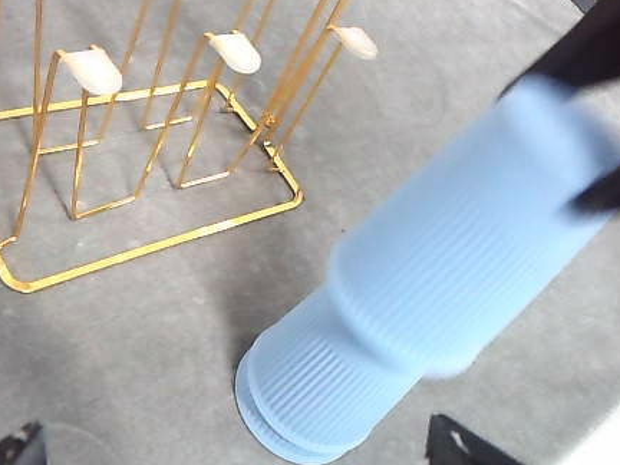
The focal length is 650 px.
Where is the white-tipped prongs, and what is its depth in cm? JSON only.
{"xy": [238, 50], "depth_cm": 32.3}
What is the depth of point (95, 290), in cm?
39.0
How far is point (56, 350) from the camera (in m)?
0.36
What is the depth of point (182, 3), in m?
0.58
